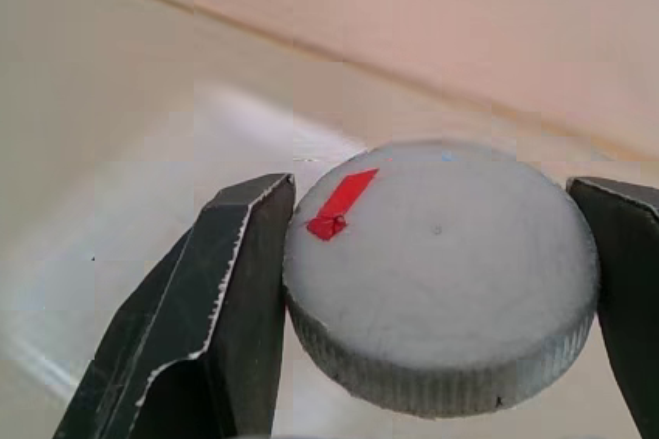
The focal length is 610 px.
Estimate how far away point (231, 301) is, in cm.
6.7
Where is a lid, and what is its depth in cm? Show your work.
Location: (439, 273)
Edge pixels: (284, 279), (599, 279)
Size in pixels = 599 − 284 = 315 px
Real size ≈ 4.4 cm
Distance = focal length × real size ÷ size in pixels = 610 × 4.4 ÷ 315 = 8.5 cm
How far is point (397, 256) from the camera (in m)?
0.087
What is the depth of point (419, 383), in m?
0.074
